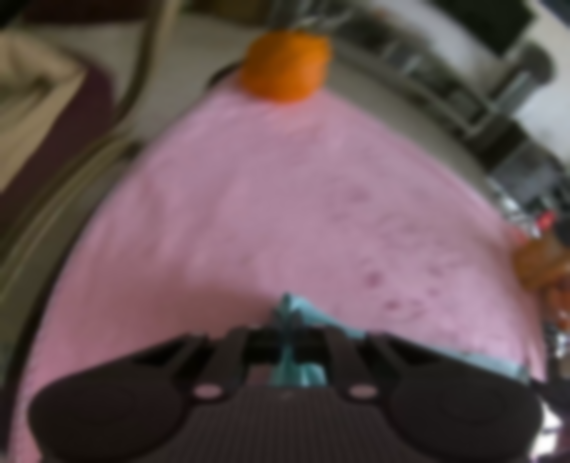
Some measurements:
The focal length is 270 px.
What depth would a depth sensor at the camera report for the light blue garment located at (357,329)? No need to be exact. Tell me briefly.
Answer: I'd say 18 cm.
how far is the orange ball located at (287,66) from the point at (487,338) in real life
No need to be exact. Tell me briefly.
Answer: 38 cm or so.
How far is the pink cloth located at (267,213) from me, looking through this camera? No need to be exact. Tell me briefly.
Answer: 20 cm from the camera.
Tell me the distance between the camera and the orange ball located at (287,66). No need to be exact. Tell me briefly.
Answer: That's 23 cm.
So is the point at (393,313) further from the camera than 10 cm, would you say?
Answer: yes
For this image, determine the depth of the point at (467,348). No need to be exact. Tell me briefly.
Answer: Around 22 cm.
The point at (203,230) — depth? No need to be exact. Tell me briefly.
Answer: Somewhere near 18 cm.
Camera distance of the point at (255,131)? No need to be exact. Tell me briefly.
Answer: 25 cm, roughly.
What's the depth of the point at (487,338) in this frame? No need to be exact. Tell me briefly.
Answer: The point at (487,338) sits about 24 cm away.
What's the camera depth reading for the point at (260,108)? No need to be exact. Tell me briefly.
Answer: It's 27 cm away.
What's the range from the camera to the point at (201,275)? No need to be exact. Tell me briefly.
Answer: Maybe 16 cm.
